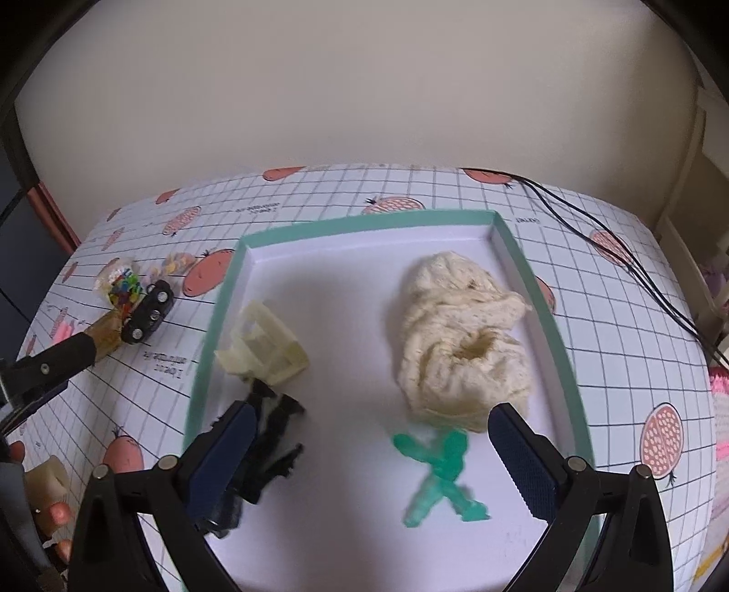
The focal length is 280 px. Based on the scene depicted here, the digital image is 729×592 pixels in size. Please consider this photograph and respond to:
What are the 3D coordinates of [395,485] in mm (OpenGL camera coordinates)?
(15, -91, -137)

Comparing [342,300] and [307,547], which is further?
[342,300]

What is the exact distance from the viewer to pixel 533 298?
0.17 m

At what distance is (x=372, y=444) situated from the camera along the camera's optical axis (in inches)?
5.98

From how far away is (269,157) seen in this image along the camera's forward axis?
38.7 cm

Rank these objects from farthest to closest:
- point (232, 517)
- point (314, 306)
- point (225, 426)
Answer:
1. point (314, 306)
2. point (232, 517)
3. point (225, 426)

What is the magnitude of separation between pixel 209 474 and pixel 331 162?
43.5 cm

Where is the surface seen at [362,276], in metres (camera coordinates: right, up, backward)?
(-0.006, 0.036, -0.223)

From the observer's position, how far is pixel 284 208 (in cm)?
30.5

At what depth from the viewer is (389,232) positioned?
234mm

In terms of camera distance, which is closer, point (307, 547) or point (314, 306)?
point (307, 547)

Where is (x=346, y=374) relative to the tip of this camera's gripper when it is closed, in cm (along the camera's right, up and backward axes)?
(-1.6, 0.2, -4.9)

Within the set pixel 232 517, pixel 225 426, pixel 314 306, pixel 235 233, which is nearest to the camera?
pixel 225 426

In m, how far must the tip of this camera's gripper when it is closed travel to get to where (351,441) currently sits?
0.04

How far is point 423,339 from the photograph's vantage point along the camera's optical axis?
6.15 inches

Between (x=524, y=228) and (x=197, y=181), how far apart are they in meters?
0.57

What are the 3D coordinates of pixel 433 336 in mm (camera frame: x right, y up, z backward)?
(36, -8, -155)

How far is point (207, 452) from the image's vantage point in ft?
0.22

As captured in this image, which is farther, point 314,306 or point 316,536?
point 314,306

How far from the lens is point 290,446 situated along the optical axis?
0.15 metres

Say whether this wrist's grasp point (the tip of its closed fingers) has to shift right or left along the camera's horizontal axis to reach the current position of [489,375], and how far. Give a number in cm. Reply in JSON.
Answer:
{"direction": "right", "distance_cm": 6.1}

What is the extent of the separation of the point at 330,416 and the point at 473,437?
0.09m

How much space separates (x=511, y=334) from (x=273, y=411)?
0.535 feet

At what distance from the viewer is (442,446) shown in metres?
0.14

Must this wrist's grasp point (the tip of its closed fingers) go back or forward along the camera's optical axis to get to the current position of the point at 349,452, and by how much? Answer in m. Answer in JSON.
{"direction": "forward", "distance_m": 0.021}

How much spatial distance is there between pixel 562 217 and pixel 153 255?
53.5 centimetres

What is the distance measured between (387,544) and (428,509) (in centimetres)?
3.1
